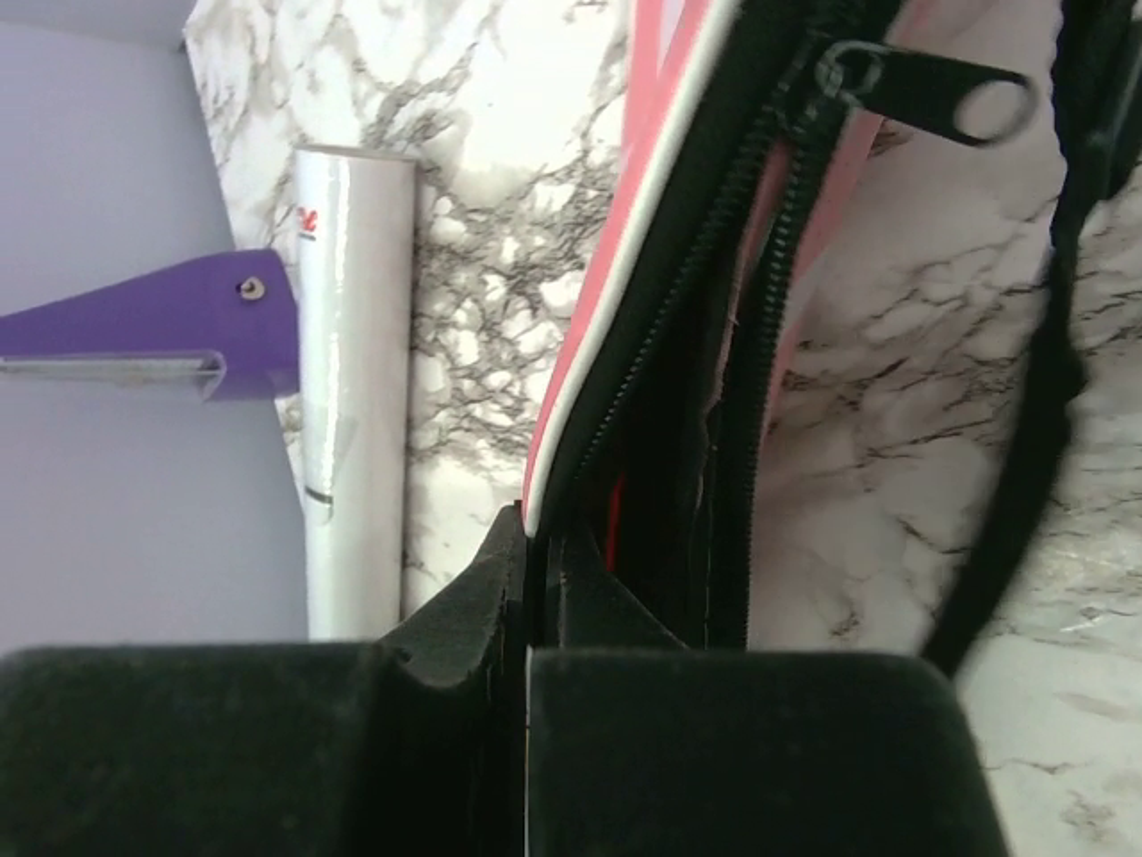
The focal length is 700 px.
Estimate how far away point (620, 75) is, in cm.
30.1
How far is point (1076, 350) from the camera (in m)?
0.208
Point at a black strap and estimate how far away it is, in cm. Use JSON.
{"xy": [1096, 70], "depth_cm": 19.1}
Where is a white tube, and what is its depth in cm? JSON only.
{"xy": [354, 195], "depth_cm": 37.4}
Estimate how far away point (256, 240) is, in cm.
58.3
